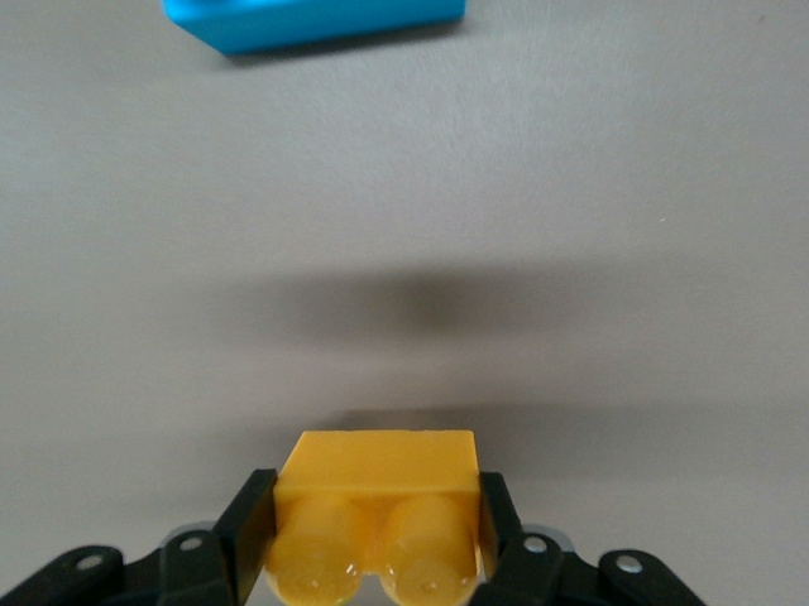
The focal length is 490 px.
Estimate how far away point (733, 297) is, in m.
0.196
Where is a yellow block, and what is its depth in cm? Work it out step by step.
Pixel: (383, 504)
Opposite edges: (277, 518), (477, 518)
Apparent span = 477 - 277 = 200 px
Real span ≈ 5.7 cm
Distance from the camera = focal length * real span / apparent span = 490 * 5.7 / 200 = 14.0 cm
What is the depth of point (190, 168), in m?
0.196
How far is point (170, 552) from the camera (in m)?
0.108
